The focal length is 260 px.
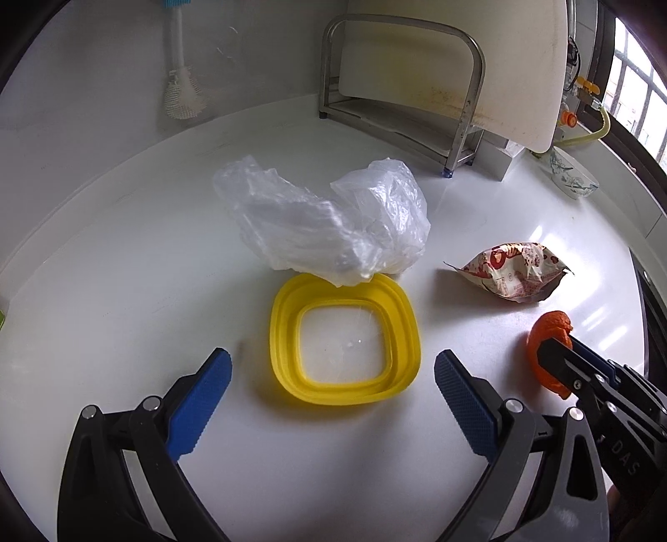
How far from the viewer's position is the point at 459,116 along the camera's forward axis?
0.641ft

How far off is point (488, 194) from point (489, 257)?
0.151 metres

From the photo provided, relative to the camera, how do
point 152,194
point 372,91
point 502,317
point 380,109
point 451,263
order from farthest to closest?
point 380,109, point 372,91, point 152,194, point 451,263, point 502,317

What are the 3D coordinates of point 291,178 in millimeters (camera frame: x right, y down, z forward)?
(-39, -94, 222)

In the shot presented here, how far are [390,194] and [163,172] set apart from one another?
26.7 cm

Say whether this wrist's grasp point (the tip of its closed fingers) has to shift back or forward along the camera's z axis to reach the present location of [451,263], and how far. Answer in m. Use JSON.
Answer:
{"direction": "forward", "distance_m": 0.042}

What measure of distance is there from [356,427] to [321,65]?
0.398 m

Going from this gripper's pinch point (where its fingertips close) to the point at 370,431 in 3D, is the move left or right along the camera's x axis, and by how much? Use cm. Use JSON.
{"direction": "right", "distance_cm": 1.8}

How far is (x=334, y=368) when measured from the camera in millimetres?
125

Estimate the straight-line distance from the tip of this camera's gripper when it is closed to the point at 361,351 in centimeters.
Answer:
1.6

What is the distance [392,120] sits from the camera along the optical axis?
10.72 inches

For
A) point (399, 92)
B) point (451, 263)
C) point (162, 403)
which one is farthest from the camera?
point (399, 92)

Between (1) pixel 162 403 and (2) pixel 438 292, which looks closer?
(1) pixel 162 403

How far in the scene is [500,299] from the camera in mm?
157

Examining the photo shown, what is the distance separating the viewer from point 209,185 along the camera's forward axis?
0.699 feet

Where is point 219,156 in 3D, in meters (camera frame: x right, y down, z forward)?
(-0.131, -0.141, 0.248)

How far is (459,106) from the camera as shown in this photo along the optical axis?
0.189 metres

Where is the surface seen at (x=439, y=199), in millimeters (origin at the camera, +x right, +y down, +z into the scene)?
(101, -76, 220)

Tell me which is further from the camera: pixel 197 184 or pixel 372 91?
pixel 372 91

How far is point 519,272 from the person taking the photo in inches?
5.90

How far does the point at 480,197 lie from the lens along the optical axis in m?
0.233

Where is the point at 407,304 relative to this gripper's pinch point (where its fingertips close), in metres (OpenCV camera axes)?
(0.039, -0.021, 0.001)

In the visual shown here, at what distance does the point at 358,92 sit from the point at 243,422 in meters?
0.361

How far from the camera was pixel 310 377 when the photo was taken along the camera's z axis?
12.1 centimetres

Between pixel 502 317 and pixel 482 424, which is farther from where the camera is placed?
pixel 502 317

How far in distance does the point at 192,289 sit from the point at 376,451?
0.142 meters

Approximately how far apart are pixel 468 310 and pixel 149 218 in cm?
27.1
